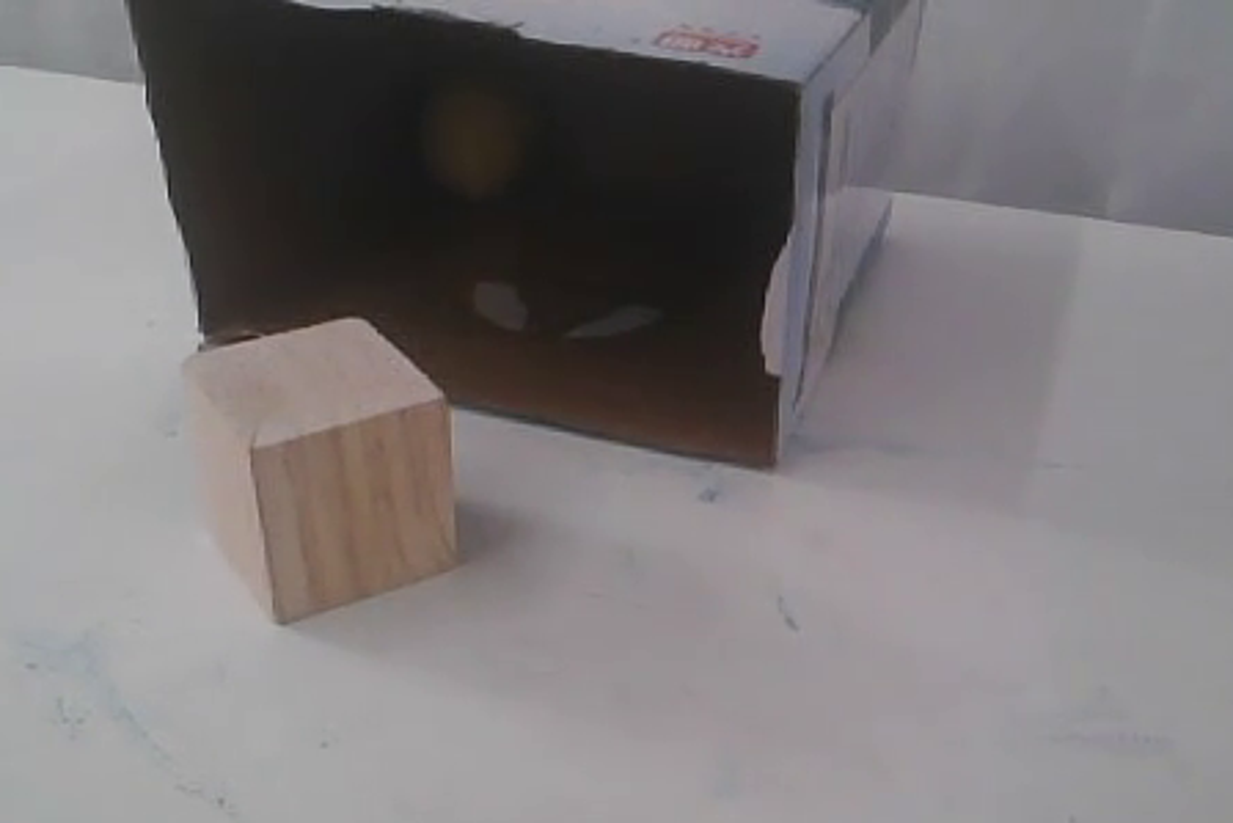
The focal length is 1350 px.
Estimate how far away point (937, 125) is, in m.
0.710
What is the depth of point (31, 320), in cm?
55.3
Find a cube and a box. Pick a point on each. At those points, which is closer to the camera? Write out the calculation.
Cube: pixel (326, 463), depth ≈ 37.6 cm
Box: pixel (510, 224), depth ≈ 45.9 cm
Comparison: 37.6 < 45.9
Answer: cube
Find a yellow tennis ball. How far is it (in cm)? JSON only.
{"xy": [477, 130], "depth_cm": 44.3}
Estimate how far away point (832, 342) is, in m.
0.531
